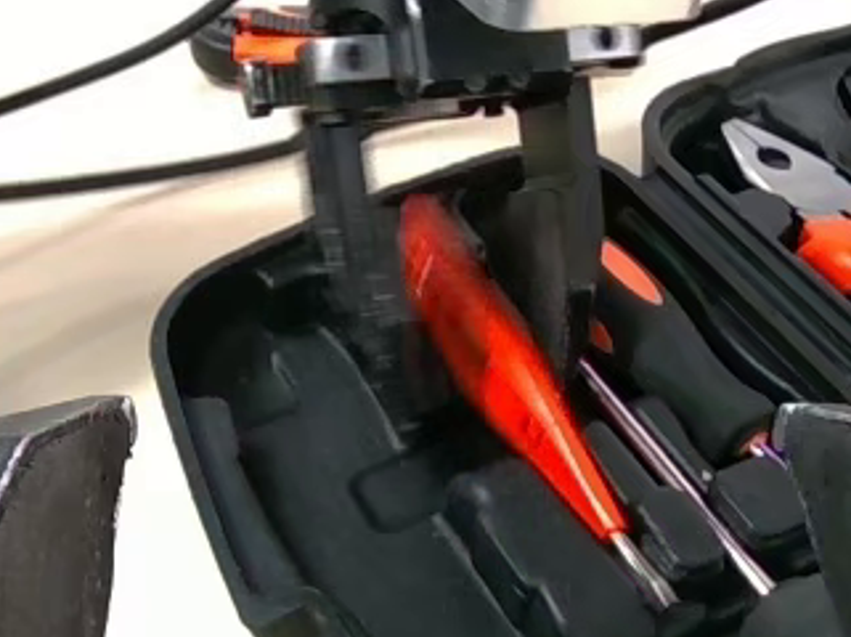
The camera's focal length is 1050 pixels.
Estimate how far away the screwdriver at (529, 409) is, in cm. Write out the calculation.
Actual span ~ 1.7 cm
Opposite edges: (495, 431), (558, 391)
Apparent span = sqrt((558 - 495)**2 + (431 - 391)**2) = 75 px
Depth = focal length * actual span / apparent span = 1050 * 1.7 / 75 = 23.8 cm
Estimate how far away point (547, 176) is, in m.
0.248
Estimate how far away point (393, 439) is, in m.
0.259
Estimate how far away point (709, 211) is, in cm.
27.4
